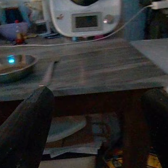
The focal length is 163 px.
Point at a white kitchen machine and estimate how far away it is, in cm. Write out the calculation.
Position in the image: (85, 12)
Edges: (51, 15), (120, 15)
Size in the image = 120 − 51 = 69 px
True size ≈ 28.3 cm
Depth = focal length × true size / size in the image = 163 × 28.3 / 69 = 66.9 cm
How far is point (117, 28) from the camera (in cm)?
66.0
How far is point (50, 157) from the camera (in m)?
0.757
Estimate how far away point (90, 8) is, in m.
0.662
